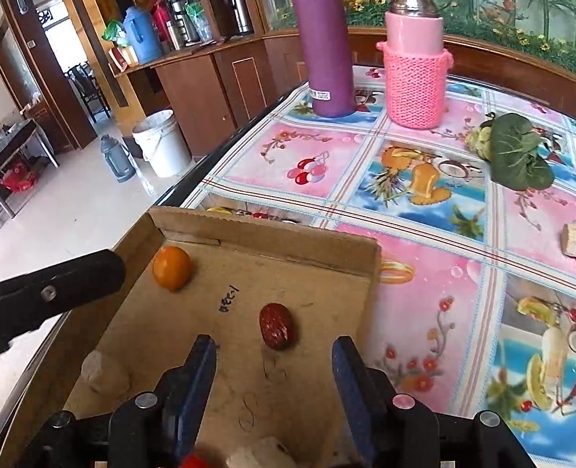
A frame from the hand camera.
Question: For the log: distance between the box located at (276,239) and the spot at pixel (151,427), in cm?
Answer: 16.5

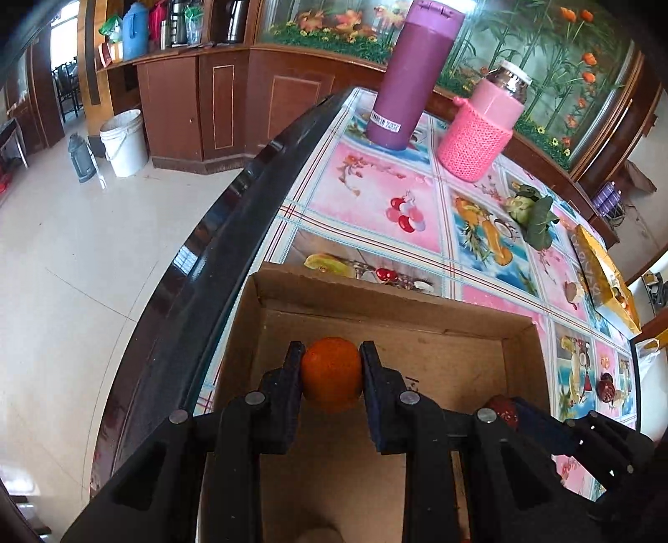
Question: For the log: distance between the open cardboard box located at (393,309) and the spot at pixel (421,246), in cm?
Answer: 9.3

